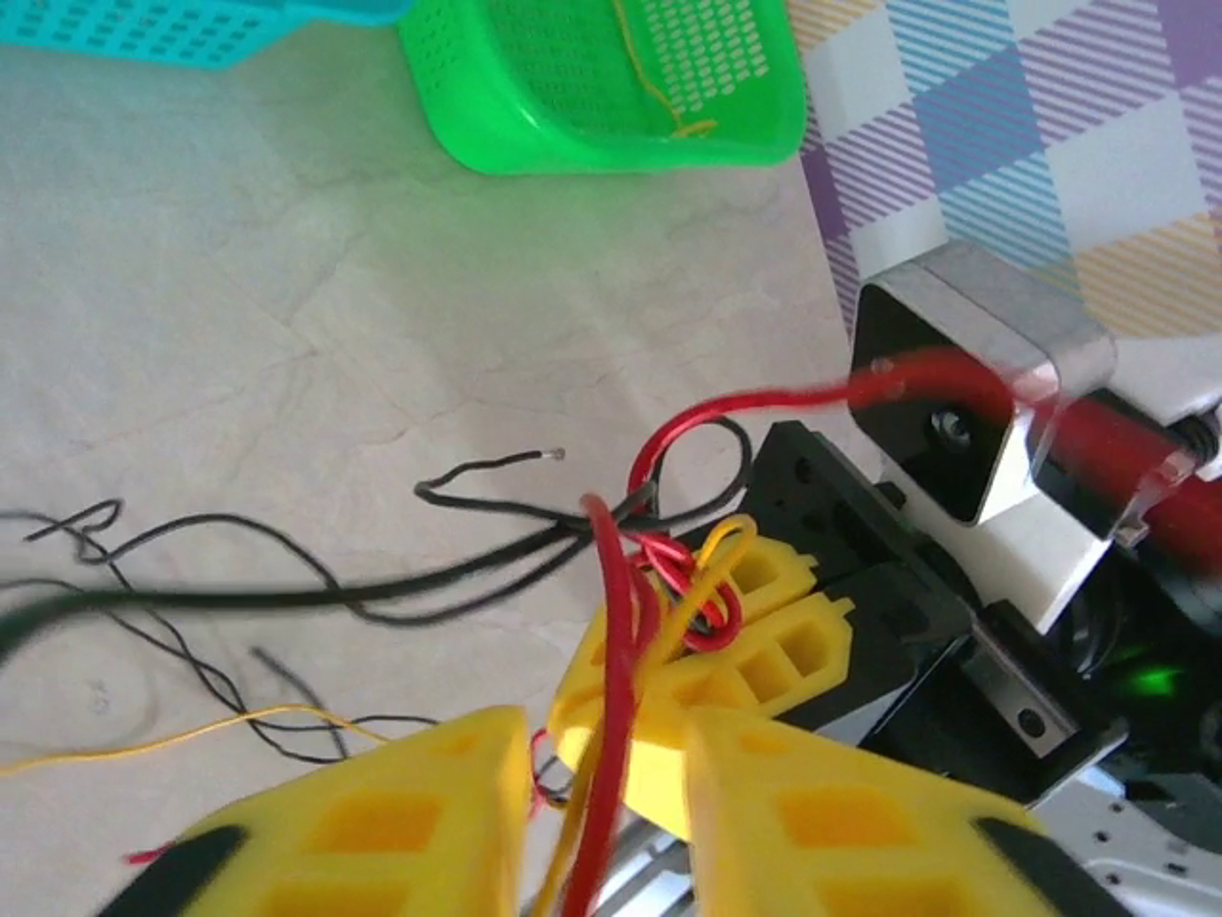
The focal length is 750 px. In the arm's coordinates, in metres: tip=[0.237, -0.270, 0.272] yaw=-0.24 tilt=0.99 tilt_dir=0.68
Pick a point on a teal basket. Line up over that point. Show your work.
Teal basket: pixel (205, 33)
Going straight down, the gripper lands at: (137, 697)
Gap right in the image: about -0.023 m, after correcting for the viewing angle (in raw pixels, the point is right of the landing spot)
Gap up in the image: about 0.241 m
Image right, in the arm's axes = (cos(yaw), sin(yaw)) = (cos(-0.24), sin(-0.24)) = (0.971, -0.238)
Image up, in the arm's axes = (-sin(yaw), cos(yaw)) = (0.238, 0.971)
Move = gap right * image right + gap up * image up = -0.023 * (0.971, -0.238) + 0.241 * (0.238, 0.971) = (0.035, 0.239) m
Goal = tip + move = (0.237, -0.270) + (0.035, 0.239) = (0.272, -0.031) m
Distance to move = sqrt(0.035^2 + 0.239^2) = 0.242 m
Lined up before moving (within 0.02 m)? 0.242 >= 0.02, so no
